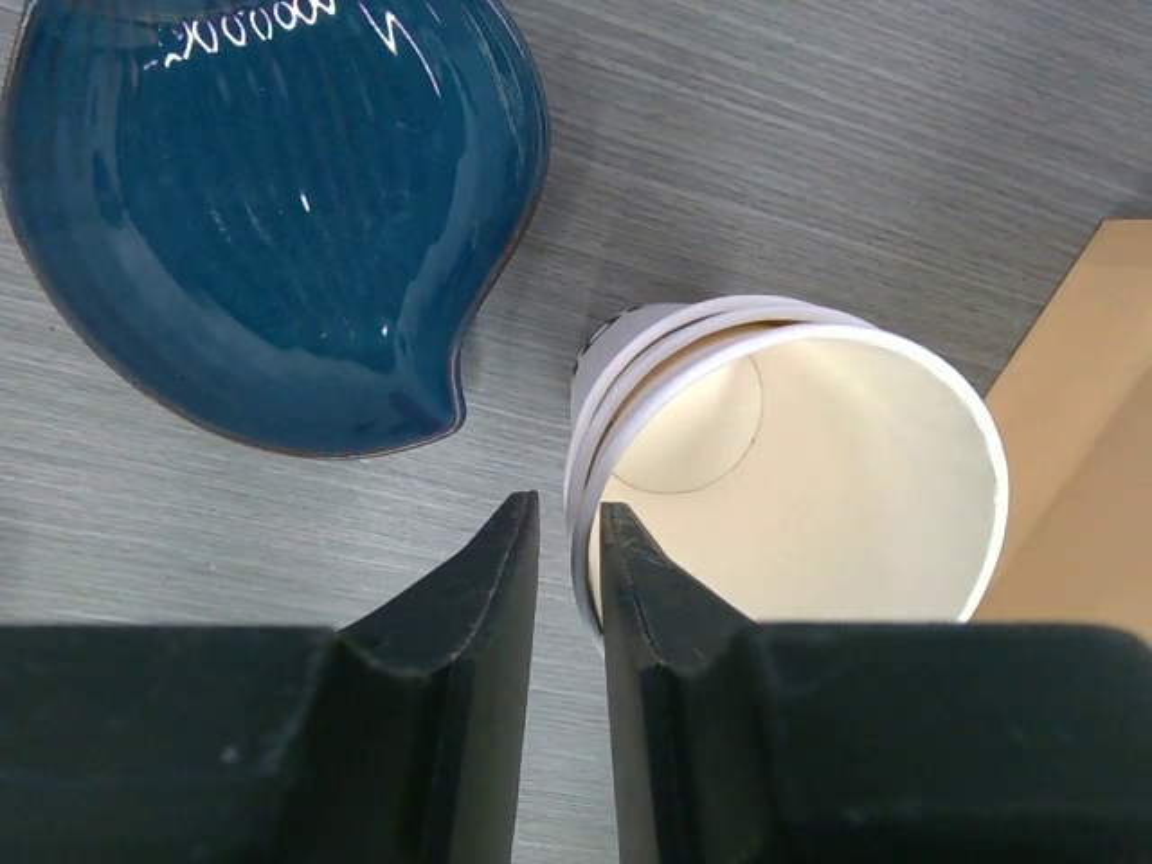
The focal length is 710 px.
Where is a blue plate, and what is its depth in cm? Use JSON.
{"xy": [274, 198], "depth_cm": 22.8}
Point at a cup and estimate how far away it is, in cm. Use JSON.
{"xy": [801, 454], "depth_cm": 23.3}
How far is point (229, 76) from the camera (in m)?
0.214
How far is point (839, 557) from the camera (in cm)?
20.1
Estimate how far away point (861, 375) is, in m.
0.186
